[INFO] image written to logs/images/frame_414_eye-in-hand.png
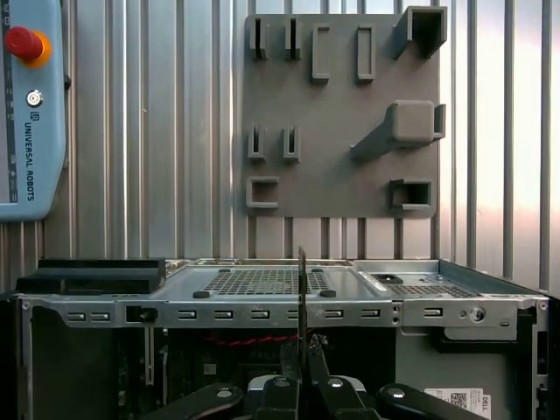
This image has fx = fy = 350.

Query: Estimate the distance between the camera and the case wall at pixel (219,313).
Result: approx. 8.2 inches
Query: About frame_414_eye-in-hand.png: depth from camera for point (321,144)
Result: approx. 14.5 inches
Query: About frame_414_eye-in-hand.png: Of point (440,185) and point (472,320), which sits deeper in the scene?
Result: point (440,185)
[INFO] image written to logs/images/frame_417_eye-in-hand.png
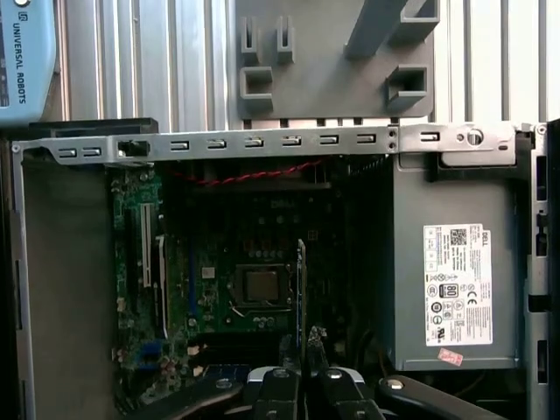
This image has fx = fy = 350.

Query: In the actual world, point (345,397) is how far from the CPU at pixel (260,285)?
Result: approx. 10.3 inches
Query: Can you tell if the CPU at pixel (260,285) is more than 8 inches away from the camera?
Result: yes
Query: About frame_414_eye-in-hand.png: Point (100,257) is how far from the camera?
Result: approx. 15.1 inches
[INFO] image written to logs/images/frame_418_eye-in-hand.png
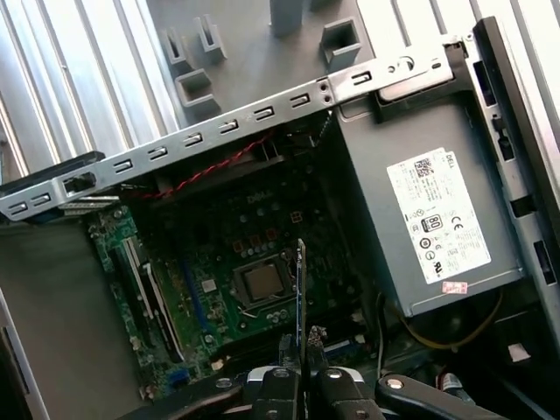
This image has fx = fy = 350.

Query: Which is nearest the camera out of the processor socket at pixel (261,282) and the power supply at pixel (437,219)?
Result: the power supply
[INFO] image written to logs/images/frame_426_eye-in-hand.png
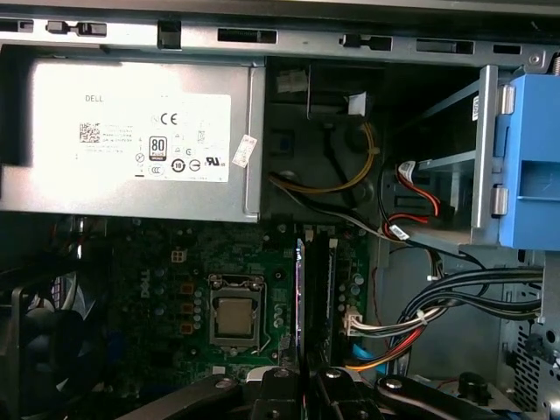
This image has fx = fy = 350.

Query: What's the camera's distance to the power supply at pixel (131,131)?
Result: approx. 6.7 inches
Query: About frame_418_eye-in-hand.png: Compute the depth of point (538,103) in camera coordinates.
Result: approx. 14.3 inches
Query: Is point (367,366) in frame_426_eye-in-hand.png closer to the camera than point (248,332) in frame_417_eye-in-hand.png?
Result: yes
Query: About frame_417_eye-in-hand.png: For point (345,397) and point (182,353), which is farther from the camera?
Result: point (182,353)
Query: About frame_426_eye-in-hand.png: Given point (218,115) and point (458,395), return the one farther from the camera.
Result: point (458,395)
